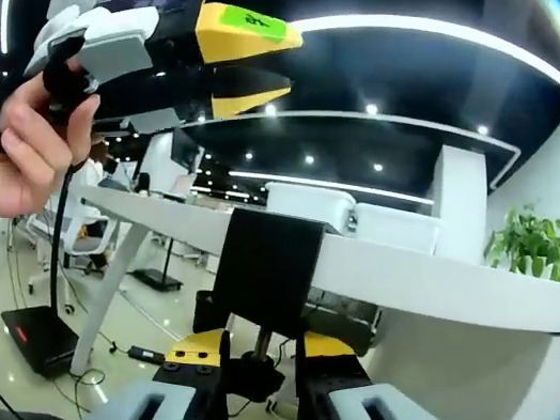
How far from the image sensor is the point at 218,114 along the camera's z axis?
11.4 cm

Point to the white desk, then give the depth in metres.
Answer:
(428, 281), 0.074 metres

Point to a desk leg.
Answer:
(112, 286)

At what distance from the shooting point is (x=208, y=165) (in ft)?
18.720

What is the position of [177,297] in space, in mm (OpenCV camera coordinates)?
(-882, 756, 1711)

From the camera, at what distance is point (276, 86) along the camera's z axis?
107mm

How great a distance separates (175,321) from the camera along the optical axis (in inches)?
50.74

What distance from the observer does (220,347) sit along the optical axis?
0.263 feet

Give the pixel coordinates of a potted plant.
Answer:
(529, 244)

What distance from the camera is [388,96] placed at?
7.893ft

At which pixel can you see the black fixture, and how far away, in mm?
(267, 270), 100 mm

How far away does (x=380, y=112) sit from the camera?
2.716 m

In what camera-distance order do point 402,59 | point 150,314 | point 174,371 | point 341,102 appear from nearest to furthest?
point 174,371 < point 150,314 < point 402,59 < point 341,102

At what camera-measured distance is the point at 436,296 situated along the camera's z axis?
0.071 m

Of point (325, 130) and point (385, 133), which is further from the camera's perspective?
point (325, 130)

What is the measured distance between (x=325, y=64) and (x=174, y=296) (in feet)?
9.746

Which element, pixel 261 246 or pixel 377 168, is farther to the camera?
pixel 377 168

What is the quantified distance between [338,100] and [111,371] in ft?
11.590

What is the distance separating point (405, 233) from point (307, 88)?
2668mm

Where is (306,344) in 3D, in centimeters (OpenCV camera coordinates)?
(1.2, 5.7, 8.4)

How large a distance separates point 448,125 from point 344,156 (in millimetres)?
2192
